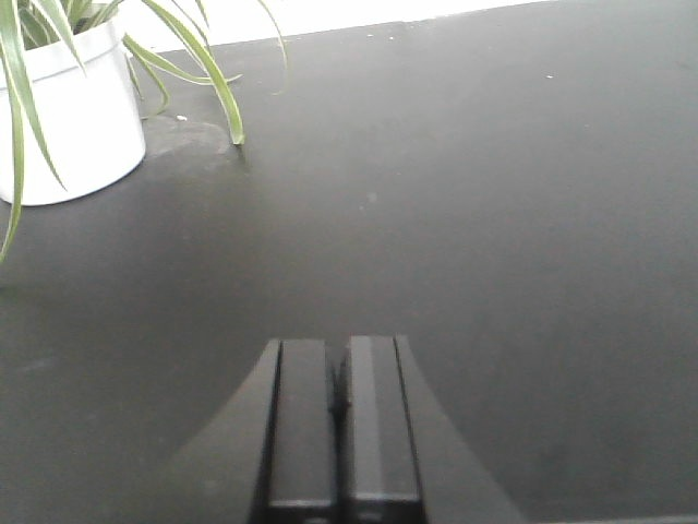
The spot at pixel (x=338, y=247) lies at roughly 0.372 m from the camera.
Given the spot at pixel (x=425, y=455) and the spot at pixel (x=33, y=63), the farther one from the lens is the spot at pixel (x=33, y=63).
The camera sees the spot at pixel (x=151, y=129) at a depth of 0.587 m.
The camera sees the spot at pixel (x=501, y=68) at a depth of 0.589 m.
The image puts the spot at pixel (x=589, y=447) at a depth of 0.233 m.
The spot at pixel (x=340, y=483) sits 0.081 m from the camera.
